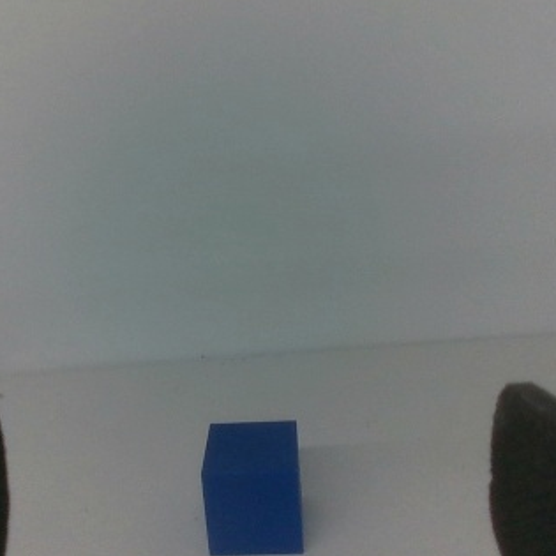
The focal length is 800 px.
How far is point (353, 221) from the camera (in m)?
0.626
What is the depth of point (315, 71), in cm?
59.0
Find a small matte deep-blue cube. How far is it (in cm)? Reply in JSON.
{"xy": [251, 466], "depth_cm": 41.6}
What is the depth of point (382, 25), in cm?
58.0
